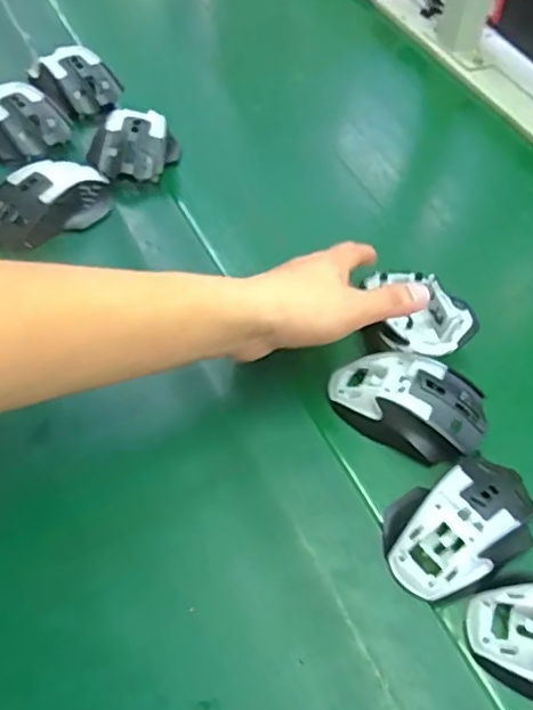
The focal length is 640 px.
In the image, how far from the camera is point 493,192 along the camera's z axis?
33.08 inches

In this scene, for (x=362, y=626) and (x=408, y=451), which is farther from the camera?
(x=408, y=451)

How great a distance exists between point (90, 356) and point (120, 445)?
0.11m

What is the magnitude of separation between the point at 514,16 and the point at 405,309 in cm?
56.1

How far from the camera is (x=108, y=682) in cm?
35.8

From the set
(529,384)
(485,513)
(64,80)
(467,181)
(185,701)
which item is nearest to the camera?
(185,701)

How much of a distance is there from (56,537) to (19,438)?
77 mm

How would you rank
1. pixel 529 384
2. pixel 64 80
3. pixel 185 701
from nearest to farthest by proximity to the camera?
1. pixel 185 701
2. pixel 64 80
3. pixel 529 384

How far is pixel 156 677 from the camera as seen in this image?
35.8 cm

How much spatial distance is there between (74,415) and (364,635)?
24.9 centimetres

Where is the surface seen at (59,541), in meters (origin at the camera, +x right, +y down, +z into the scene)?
(-0.135, 0.124, 0.417)

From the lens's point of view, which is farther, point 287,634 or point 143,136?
point 143,136

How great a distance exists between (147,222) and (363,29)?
24.17 inches

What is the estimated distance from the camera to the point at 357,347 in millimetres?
537

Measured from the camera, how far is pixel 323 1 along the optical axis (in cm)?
103.6

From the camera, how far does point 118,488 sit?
0.44 metres

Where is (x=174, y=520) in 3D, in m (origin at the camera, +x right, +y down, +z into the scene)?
(-0.061, 0.112, 0.422)

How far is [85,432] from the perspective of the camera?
455mm

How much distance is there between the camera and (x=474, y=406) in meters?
0.46

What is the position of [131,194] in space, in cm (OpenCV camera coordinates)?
(-12.3, -14.5, 61.2)

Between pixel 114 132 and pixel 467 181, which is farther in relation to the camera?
pixel 467 181

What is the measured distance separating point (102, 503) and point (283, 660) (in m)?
0.16

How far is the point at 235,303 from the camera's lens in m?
0.40
